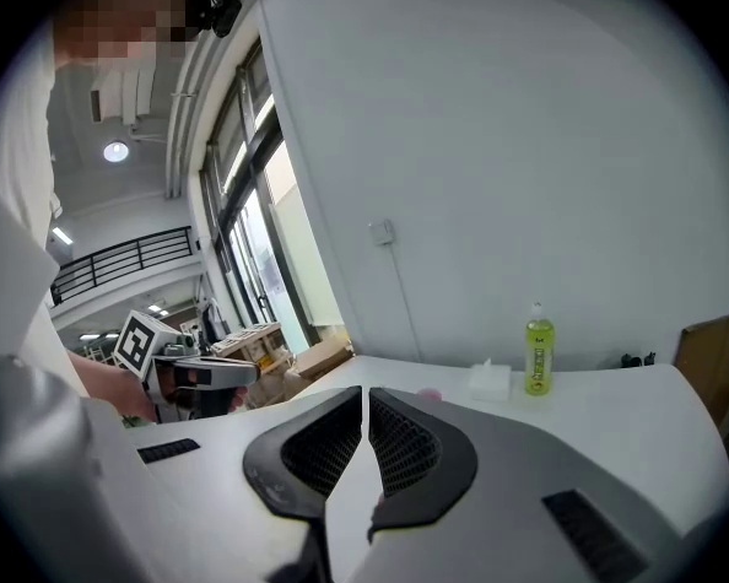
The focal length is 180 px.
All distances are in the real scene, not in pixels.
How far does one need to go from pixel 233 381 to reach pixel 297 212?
145.2 cm

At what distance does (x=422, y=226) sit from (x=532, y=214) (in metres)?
0.329

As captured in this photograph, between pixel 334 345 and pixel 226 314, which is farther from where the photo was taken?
pixel 226 314

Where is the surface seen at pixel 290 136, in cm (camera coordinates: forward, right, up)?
(78.2, -39.2, 81.9)

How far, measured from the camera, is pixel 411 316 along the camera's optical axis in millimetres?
707

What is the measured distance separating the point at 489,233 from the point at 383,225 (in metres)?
0.351

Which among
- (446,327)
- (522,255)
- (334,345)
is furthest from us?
(334,345)

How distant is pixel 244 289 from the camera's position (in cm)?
256.7

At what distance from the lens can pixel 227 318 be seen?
3028 mm

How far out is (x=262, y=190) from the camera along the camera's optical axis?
5.098 ft

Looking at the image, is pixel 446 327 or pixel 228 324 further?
pixel 228 324

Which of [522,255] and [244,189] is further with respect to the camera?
[244,189]

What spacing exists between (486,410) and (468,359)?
11.38 inches

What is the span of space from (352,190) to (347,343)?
715 millimetres

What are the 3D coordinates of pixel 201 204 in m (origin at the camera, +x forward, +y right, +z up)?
(2.943, -3.380, 1.825)

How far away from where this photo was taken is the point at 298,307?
5.570 feet

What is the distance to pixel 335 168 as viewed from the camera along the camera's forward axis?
710 millimetres

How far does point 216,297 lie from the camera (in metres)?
2.960

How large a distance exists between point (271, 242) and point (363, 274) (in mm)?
1247

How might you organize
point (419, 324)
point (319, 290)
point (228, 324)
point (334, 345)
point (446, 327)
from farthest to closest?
point (228, 324)
point (319, 290)
point (334, 345)
point (419, 324)
point (446, 327)

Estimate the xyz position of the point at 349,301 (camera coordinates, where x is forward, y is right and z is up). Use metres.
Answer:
(0.877, -0.073, -0.047)

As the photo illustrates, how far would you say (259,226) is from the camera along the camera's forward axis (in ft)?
5.852

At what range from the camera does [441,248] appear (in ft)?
1.870
